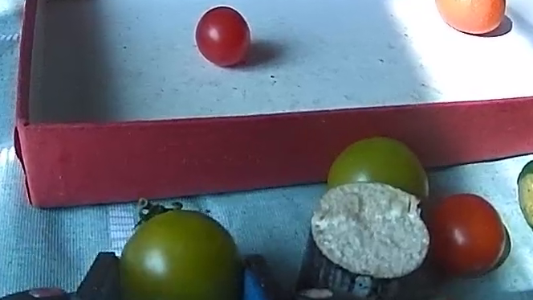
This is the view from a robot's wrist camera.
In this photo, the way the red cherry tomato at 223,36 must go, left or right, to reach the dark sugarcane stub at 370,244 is right.
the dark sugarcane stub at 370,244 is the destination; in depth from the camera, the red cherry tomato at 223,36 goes closer
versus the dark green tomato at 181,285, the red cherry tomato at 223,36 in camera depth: farther
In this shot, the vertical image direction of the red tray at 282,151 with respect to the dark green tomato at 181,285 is up.
